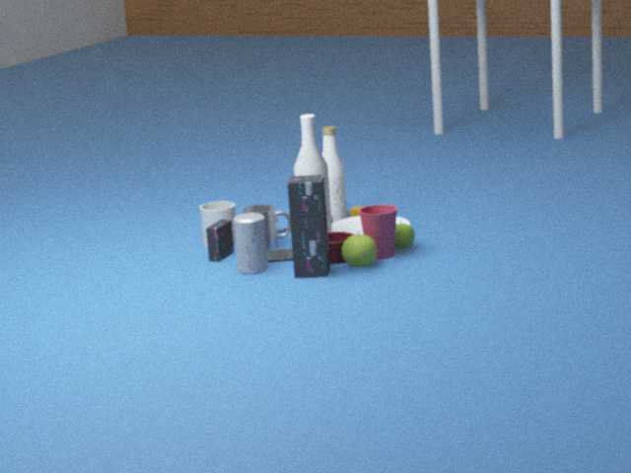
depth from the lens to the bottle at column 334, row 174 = 3.47 meters
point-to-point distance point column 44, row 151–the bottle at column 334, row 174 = 1.44 meters
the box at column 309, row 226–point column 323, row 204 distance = 0.06 meters
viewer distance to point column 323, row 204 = 3.07 meters
